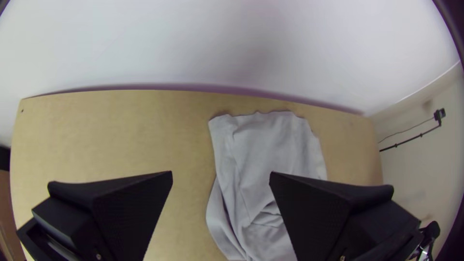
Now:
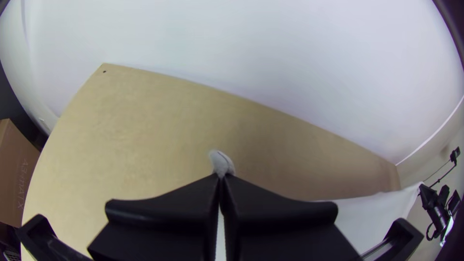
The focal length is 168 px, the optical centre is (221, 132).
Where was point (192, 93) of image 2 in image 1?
[88, 107]
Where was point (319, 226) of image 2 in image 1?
on the gripper
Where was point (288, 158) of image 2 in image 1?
[202, 157]
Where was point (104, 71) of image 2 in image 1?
[22, 110]
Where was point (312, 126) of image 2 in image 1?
[244, 100]
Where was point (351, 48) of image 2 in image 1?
out of view
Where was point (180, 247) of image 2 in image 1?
on the gripper
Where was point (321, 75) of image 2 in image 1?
[238, 41]
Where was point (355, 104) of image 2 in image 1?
[306, 66]
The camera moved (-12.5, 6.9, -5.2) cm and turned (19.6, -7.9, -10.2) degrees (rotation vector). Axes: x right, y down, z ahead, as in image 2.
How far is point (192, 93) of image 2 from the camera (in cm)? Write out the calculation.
In image 1: (88, 107)
Lens distortion: too large to triangulate
Depth ~ 28.5 cm
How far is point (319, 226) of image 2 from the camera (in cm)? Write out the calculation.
In image 1: it moves with the camera, so can't triangulate
Depth ~ 3.8 cm
